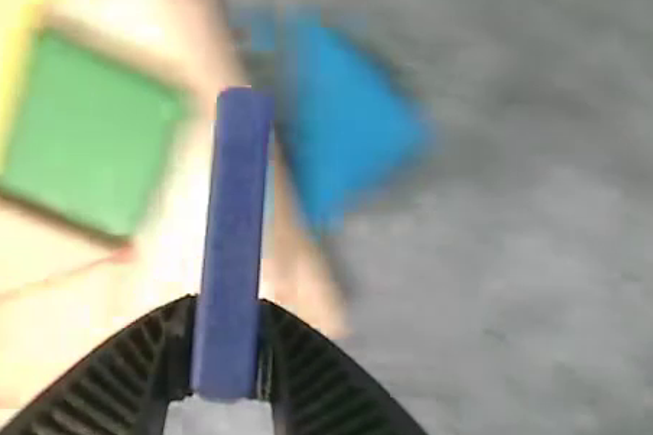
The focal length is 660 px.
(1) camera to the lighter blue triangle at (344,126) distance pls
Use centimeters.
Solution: It's roughly 14.2 centimeters from the lens.
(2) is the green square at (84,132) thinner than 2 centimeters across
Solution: no
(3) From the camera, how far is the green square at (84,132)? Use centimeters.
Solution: 14.3 centimeters or so.
